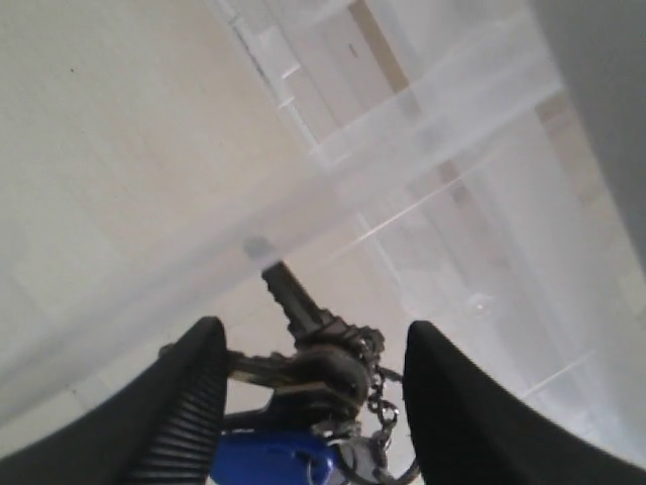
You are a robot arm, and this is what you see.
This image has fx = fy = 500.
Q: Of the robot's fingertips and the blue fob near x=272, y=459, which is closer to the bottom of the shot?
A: the blue fob near x=272, y=459
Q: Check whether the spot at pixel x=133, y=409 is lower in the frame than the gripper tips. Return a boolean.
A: true
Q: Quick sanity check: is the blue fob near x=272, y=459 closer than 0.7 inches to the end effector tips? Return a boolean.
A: false
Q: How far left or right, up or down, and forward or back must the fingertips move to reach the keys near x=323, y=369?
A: right 0.0 inches, down 0.3 inches and forward 0.2 inches
